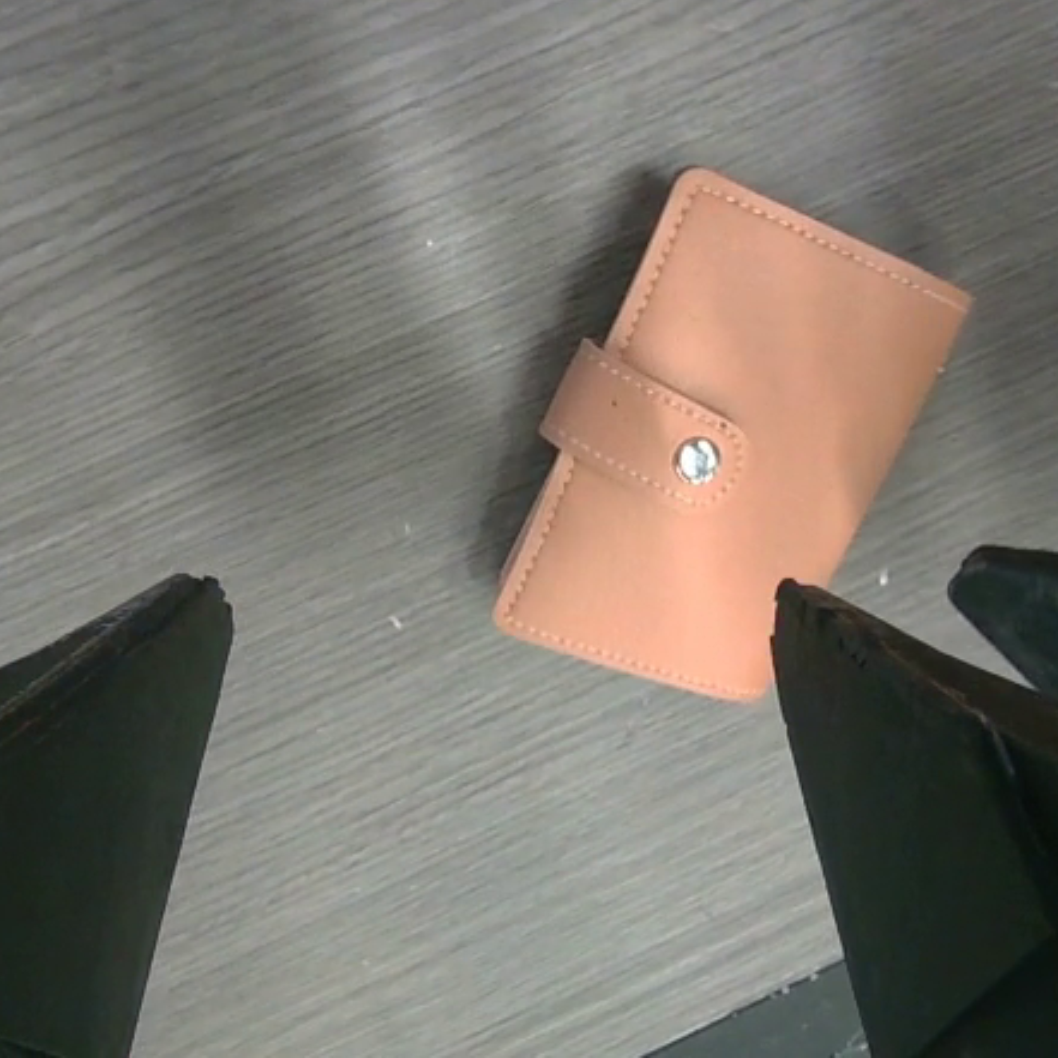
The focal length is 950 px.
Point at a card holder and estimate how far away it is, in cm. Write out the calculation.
Position in the image: (742, 411)
Endpoints: (602, 662), (828, 228)
Span in pixels = sqrt((828 - 602)**2 + (662 - 228)**2) = 489 px
True span ~ 10.3 cm
Distance = focal length * true span / span in pixels = 950 * 10.3 / 489 = 20.0 cm
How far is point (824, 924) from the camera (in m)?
0.286
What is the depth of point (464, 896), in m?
0.250
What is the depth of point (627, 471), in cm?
19.3
